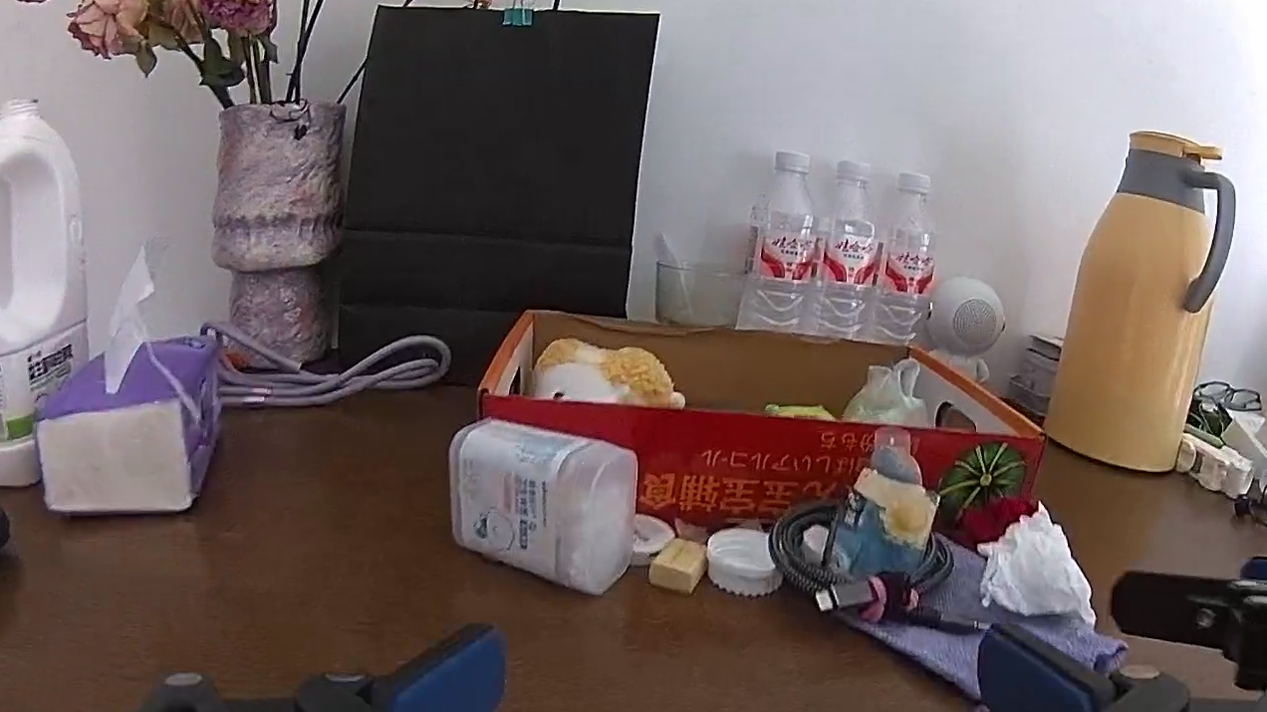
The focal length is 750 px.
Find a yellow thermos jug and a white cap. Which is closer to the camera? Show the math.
Yellow thermos jug: pixel (1144, 308), depth: about 58.8 cm
White cap: pixel (740, 561), depth: about 35.4 cm
Compare the depths: 35.4 < 58.8
Answer: white cap
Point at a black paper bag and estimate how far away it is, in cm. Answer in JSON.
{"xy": [498, 178], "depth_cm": 56.2}
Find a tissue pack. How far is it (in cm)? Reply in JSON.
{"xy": [128, 424], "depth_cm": 29.5}
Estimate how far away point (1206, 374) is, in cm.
88.1
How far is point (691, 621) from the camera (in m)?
0.327
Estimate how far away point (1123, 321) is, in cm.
60.2
